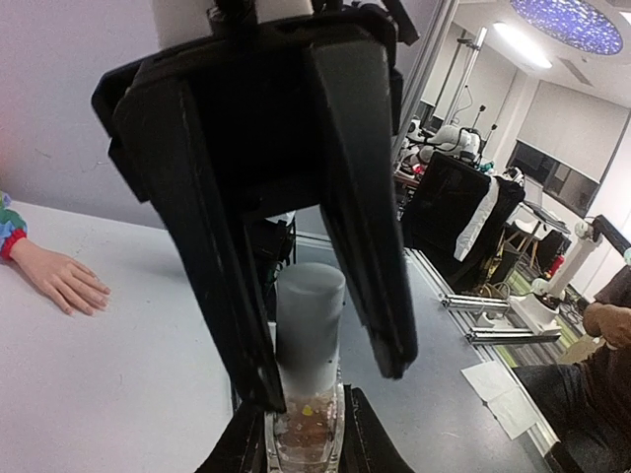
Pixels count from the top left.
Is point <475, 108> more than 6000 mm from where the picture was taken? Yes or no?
no
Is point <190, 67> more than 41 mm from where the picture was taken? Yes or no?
yes
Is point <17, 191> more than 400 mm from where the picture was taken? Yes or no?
yes
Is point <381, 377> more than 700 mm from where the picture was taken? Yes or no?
no
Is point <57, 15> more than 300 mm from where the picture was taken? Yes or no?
yes
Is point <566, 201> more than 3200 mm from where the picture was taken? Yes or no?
yes
